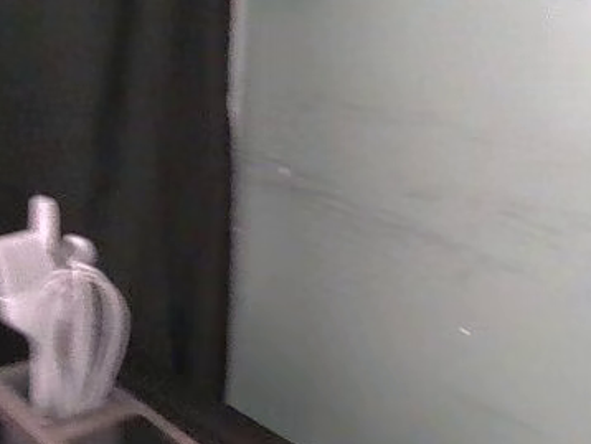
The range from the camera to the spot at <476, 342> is 0.80 meters.
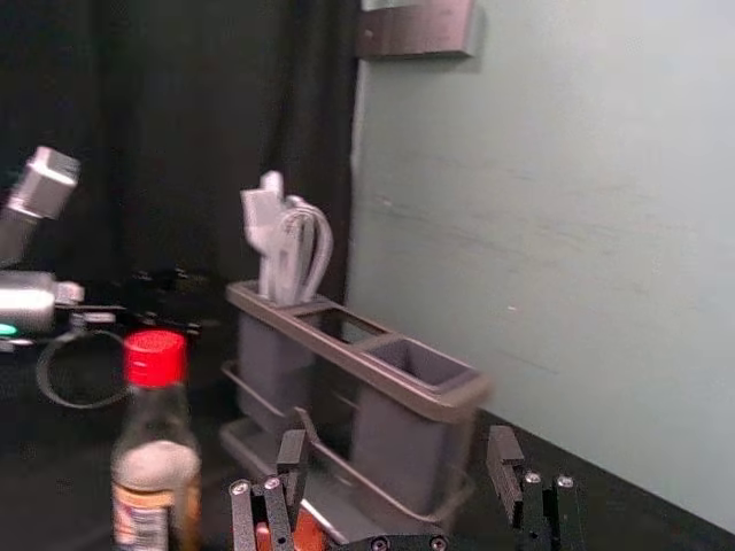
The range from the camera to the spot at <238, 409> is 0.50 meters.
